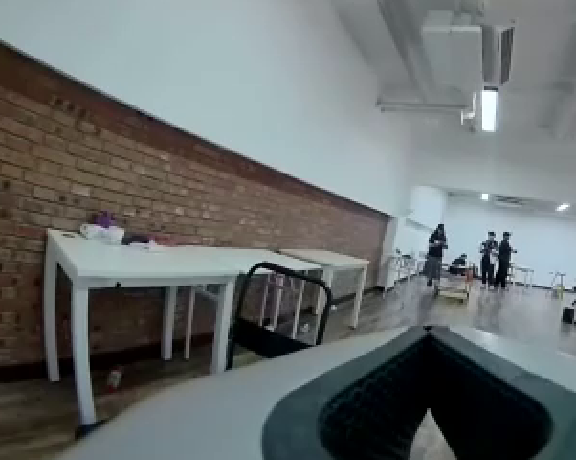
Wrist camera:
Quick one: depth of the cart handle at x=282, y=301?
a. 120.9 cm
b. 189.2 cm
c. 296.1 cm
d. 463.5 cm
c. 296.1 cm
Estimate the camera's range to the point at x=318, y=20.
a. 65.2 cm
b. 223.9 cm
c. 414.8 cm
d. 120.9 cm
b. 223.9 cm
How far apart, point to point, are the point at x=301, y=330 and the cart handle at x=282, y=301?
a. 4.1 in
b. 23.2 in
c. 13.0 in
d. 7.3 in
c. 13.0 in
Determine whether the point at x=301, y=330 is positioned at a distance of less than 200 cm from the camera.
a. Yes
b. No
b. No
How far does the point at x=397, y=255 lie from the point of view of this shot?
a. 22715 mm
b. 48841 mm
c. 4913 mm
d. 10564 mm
c. 4913 mm
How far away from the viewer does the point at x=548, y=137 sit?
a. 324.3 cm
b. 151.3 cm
a. 324.3 cm
